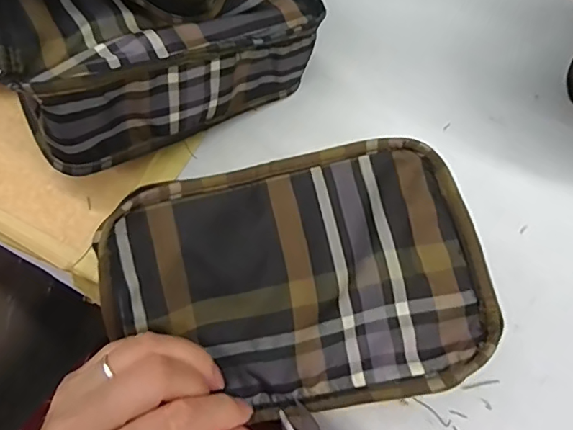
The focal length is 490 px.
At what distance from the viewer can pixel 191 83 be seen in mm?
268

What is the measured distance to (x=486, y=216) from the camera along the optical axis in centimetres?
33.3

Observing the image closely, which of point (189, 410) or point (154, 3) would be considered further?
point (154, 3)

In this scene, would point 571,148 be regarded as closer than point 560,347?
No

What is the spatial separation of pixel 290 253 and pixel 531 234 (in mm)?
160

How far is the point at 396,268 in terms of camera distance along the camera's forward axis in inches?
9.83

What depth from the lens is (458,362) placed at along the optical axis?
0.238m

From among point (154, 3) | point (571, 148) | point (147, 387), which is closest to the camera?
point (147, 387)

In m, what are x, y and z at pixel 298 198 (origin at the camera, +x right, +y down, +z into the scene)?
(0.005, -0.010, 0.271)

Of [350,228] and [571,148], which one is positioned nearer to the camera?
[350,228]

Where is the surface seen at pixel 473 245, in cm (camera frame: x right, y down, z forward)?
(8.9, 1.4, 25.7)

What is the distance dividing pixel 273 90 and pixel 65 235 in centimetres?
16.6

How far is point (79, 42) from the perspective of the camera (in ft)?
0.871

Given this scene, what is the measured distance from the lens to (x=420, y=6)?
0.408 meters

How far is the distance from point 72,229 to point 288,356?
15.0 centimetres

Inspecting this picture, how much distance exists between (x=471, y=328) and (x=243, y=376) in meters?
0.112

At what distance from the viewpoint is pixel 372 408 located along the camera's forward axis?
277mm

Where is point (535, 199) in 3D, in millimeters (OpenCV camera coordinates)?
(156, -12, 339)

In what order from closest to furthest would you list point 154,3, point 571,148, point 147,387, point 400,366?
point 147,387, point 400,366, point 154,3, point 571,148

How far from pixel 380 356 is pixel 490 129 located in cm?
19.8

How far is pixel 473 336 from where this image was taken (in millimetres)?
247

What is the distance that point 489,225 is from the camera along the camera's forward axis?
32.9cm

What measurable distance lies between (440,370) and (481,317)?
3.3 centimetres
